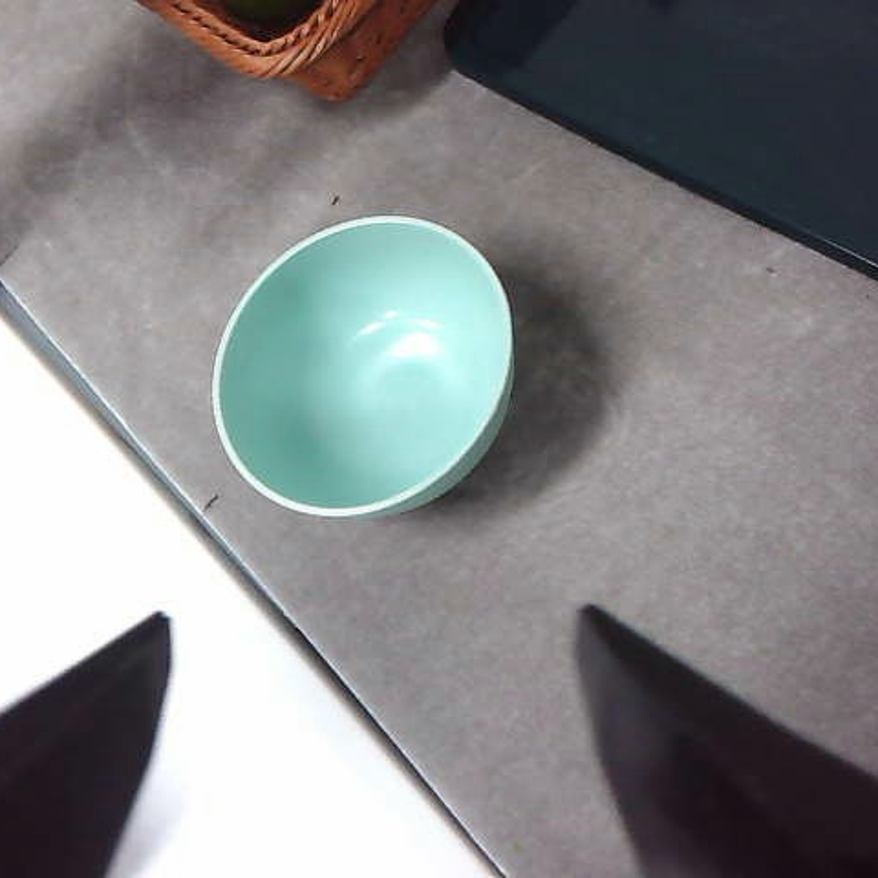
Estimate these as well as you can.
### Relative to the tray at pixel x=723, y=128, is the gripper on the right or the left in this photo? Format: JSON
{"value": "left"}

### The tray at pixel x=723, y=128 is fixed in place; which horizontal direction should the bowl at pixel x=366, y=366 be shifted to reach it? Format: JSON
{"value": "right"}

### Relative to where the tray at pixel x=723, y=128 is in the frame, is the bowl at pixel x=366, y=366 up or down? Format: JSON
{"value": "down"}

